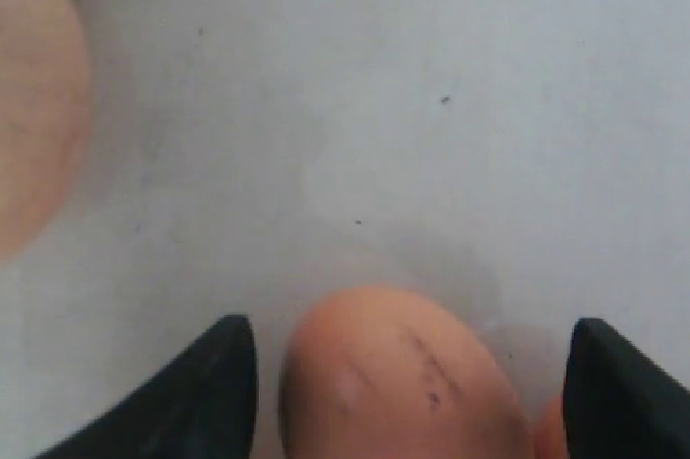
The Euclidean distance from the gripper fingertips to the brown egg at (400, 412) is 0.013 meters.
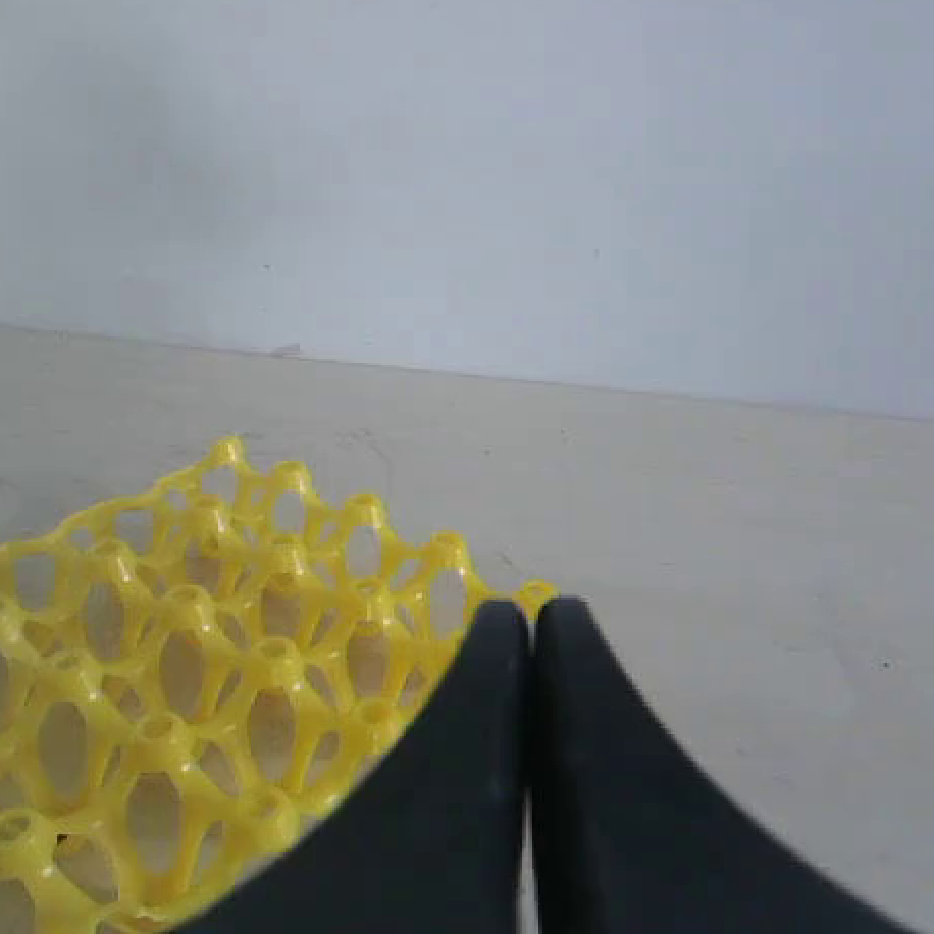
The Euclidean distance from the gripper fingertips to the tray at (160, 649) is 0.316 meters.
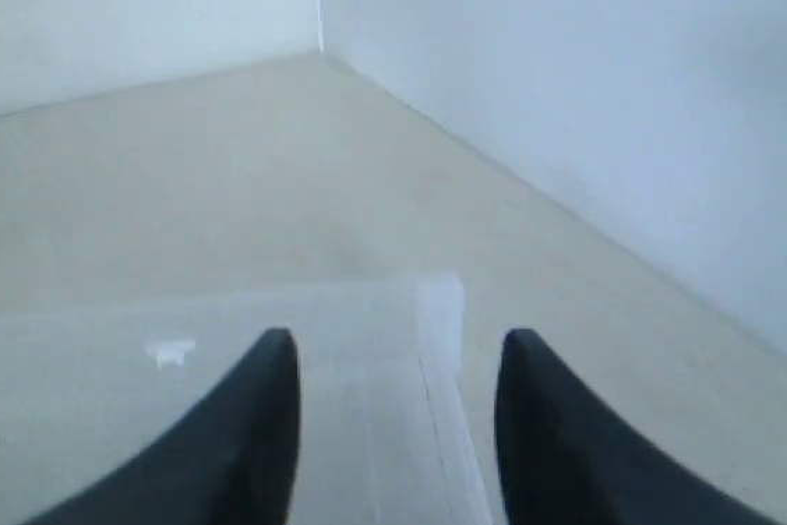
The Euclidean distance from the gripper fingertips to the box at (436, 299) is 0.319 meters.
